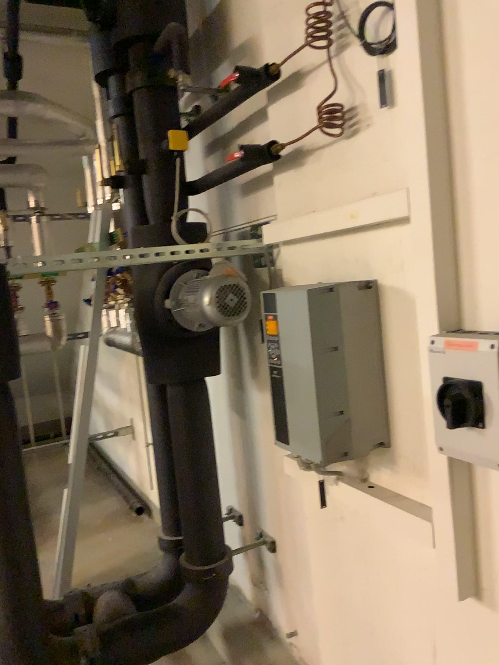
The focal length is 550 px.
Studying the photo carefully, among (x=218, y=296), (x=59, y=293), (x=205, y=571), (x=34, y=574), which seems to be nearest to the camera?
(x=218, y=296)

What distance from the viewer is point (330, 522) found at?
1662mm

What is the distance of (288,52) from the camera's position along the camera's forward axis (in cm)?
154

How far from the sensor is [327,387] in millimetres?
1284

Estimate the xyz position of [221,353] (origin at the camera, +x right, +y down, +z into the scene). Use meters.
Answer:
(-0.11, 0.12, 2.31)

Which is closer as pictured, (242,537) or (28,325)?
(242,537)

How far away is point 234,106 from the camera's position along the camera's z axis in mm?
1743

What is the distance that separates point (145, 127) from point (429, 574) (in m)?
1.62

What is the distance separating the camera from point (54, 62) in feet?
9.96

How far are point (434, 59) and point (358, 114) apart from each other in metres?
0.27

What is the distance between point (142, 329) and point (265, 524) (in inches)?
38.0

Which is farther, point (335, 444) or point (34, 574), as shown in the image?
point (34, 574)

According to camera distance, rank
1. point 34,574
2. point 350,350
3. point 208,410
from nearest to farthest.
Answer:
point 350,350 → point 34,574 → point 208,410

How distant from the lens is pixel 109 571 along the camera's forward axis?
8.71 ft

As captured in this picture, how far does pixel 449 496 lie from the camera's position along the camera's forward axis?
1.15 meters

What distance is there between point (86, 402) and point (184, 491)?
1.60 metres

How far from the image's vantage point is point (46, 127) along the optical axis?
9.59 ft

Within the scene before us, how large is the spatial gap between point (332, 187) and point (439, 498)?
0.81 m

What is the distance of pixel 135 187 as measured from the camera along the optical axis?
2.11m

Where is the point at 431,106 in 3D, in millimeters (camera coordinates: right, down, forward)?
(355, -425, 1071)

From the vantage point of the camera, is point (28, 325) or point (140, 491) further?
point (140, 491)

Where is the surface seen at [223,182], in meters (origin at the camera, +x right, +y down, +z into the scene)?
(-0.08, -0.48, 1.83)

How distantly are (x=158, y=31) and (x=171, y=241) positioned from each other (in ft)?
2.15
